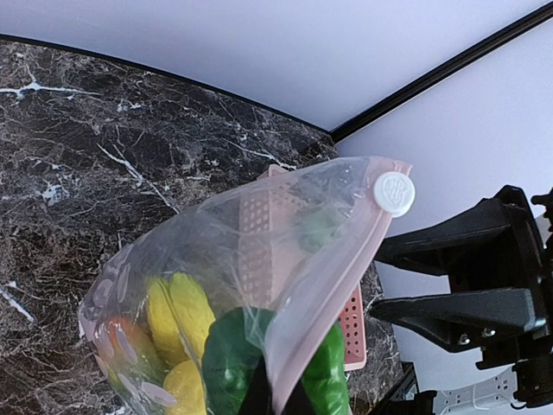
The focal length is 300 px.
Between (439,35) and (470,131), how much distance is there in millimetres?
258

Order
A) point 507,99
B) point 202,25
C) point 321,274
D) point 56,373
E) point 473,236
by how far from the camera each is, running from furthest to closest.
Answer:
point 507,99 > point 202,25 > point 56,373 > point 473,236 > point 321,274

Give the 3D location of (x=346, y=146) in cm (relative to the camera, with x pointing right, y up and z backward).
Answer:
(24.5, 19.5, -89.8)

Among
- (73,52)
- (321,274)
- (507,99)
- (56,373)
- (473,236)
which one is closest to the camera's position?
(321,274)

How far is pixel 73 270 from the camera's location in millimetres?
264

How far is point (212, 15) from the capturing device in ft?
1.35

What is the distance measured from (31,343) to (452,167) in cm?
88.2

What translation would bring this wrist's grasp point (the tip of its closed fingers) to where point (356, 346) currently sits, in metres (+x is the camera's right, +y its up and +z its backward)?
(0.139, -0.167, -0.337)

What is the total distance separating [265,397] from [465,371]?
83.9 cm

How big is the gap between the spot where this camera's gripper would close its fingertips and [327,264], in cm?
4.0

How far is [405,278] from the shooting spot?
2.365 ft

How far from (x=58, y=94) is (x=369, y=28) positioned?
0.57m

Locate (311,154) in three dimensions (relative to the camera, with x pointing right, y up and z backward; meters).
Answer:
(0.104, 0.133, -0.714)

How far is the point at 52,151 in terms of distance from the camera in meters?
0.29

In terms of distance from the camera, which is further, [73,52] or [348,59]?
[348,59]

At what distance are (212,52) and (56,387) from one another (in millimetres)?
557

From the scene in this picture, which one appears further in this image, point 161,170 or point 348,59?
point 348,59

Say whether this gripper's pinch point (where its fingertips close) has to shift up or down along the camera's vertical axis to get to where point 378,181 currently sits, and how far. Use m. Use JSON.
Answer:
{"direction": "up", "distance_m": 0.064}

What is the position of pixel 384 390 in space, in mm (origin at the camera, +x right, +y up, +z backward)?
(268, -418, -560)

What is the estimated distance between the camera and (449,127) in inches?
26.44

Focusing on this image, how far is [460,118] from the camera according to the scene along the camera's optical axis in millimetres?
651

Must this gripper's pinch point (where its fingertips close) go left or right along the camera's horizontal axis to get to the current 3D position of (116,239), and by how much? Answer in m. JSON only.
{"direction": "left", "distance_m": 0.180}

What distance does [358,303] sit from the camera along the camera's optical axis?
1.531ft

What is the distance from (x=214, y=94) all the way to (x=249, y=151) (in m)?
0.14

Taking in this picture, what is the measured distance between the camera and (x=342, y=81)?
2.185 ft

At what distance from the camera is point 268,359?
8.1 centimetres

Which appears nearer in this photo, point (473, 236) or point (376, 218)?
point (376, 218)
